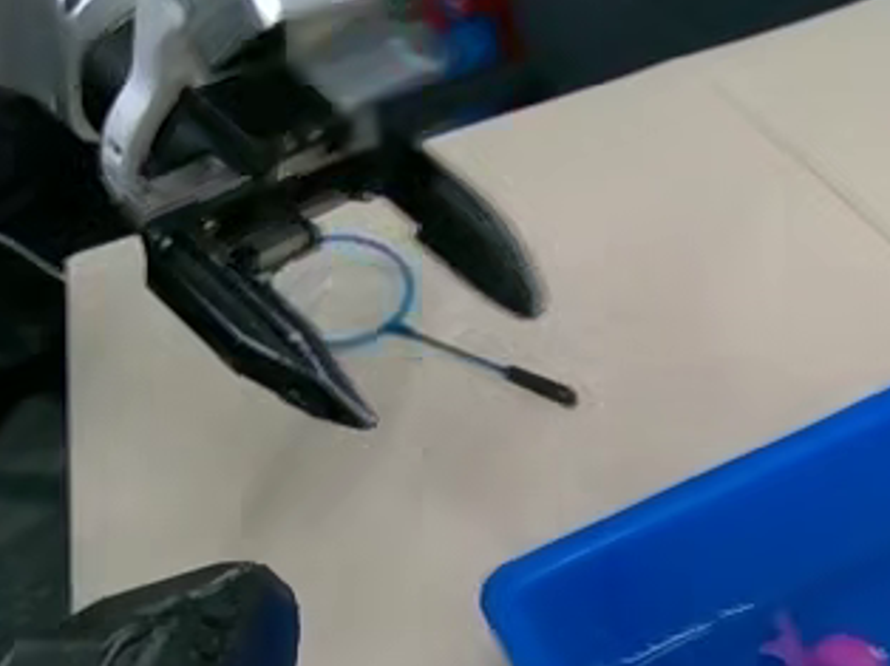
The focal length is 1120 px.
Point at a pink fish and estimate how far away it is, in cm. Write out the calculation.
Pixel: (840, 661)
Edges: (761, 648), (880, 648)
Size in pixels = 880 - 761 = 119 px
Real size ~ 3.6 cm
Depth = focal length * real size / size in pixels = 1120 * 3.6 / 119 = 33.9 cm
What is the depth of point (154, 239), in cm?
31.4
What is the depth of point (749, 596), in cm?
34.8
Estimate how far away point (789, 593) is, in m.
0.354
